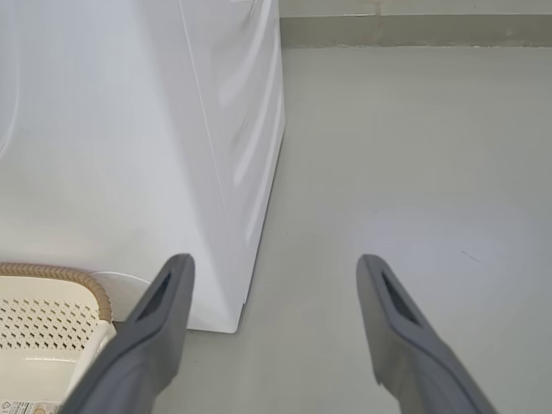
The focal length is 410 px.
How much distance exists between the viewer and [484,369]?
0.43m

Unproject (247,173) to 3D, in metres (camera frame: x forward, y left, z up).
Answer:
(0.435, 0.031, 0.036)

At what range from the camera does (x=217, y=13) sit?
0.989 feet

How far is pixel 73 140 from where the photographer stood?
10.38 inches

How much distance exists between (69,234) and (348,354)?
0.31 meters

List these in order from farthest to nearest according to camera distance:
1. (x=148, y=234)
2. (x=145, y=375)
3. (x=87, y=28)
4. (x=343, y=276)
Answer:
(x=343, y=276) → (x=148, y=234) → (x=87, y=28) → (x=145, y=375)

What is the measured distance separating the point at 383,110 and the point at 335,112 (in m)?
0.09

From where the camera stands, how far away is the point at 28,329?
1.488ft

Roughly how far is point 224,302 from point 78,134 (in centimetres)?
21.5

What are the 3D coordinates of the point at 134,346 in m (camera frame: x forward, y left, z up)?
(0.071, 0.025, -0.024)

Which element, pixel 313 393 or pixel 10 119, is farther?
pixel 313 393

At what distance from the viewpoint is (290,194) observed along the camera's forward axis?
620 mm

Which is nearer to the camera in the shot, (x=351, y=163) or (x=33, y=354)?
(x=33, y=354)

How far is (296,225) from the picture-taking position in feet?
1.90

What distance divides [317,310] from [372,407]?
118mm

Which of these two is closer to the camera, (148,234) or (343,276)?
(148,234)

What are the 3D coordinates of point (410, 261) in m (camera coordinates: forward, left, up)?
(0.525, -0.169, -0.069)

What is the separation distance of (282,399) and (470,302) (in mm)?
241

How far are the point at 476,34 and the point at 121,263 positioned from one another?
836 mm

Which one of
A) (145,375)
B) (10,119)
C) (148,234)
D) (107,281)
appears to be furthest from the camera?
(107,281)

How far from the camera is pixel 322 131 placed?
28.18 inches

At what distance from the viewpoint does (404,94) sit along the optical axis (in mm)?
771

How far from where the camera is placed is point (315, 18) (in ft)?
2.86
